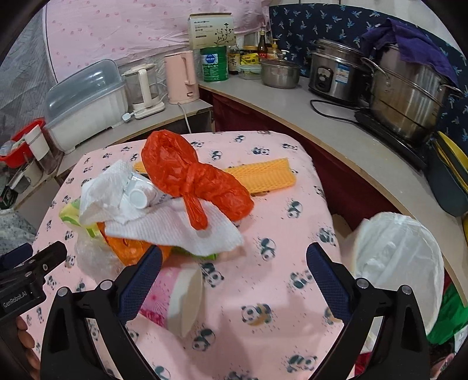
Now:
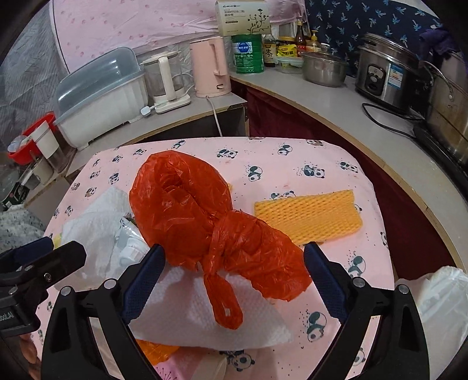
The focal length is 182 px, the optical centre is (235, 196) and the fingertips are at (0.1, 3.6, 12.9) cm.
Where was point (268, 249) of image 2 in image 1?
[218, 179]
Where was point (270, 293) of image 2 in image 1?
[223, 206]
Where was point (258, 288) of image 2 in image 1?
[216, 204]
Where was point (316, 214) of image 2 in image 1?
[259, 175]
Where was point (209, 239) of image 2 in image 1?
[186, 174]
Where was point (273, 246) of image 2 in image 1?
[222, 178]
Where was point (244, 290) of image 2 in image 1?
[208, 206]
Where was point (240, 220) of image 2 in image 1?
[203, 165]
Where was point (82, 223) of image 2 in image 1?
[100, 180]
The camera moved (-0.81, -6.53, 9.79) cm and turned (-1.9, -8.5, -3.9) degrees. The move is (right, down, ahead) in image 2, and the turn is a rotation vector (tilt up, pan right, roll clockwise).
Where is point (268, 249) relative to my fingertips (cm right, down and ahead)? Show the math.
In image 1: (218, 179)
Lens distortion: small
Corrected for the turn = (218, 179) rotated by (1.9, 8.5, 3.9) degrees = (246, 173)
Disparity in y = 173 - 249 = -76 px
Pixels from centre = 173 - 196 = -23 px
Depth = (focal length * move down - pixels from centre * move ahead) / disparity = (182 * (-6.53) - (-23) * 9.79) / (-76) = (-1188.46 - (-225.17)) / (-76) = -963.29 / (-76) = 12.7 cm
Right of the camera = (x - centre x) * depth / focal length = (268 - 235) * 12.7 / 182 = 2.3 cm
Down from the camera = (y - centre y) * depth / focal length = (249 - 196) * 12.7 / 182 = 3.7 cm
Offset = (right, down, depth) - fingertips = (2.3, 3.7, 12.7) - (0.1, 3.6, 12.9) = (2.2, 0.1, -0.2) cm
Is that point where the fingertips would close? maybe
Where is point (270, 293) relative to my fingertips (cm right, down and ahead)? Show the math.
In image 1: (223, 206)
Lens distortion: too large to triangulate
Depth ≈ 11.8 cm
Right of the camera ≈ 2.6 cm
Down from the camera ≈ 7.1 cm
Offset = (right, down, depth) - fingertips = (2.6, 7.1, 11.8) - (0.1, 3.6, 12.9) = (2.5, 3.5, -1.1) cm
Is that point where the fingertips would close? no
